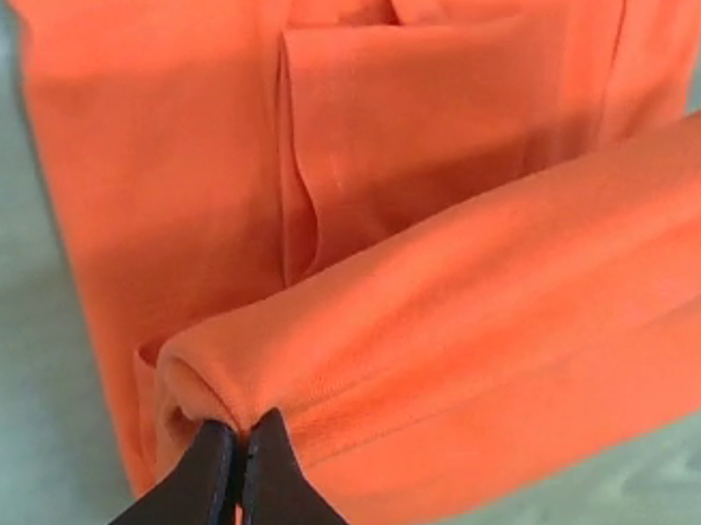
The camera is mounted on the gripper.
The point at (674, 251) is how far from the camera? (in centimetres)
about 19.3 centimetres
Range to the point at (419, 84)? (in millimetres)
about 266 millimetres
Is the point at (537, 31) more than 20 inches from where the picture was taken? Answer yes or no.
no
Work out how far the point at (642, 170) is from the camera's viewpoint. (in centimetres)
about 19.1 centimetres
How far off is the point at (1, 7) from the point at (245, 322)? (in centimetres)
about 13.3 centimetres
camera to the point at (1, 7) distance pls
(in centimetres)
about 22.0 centimetres
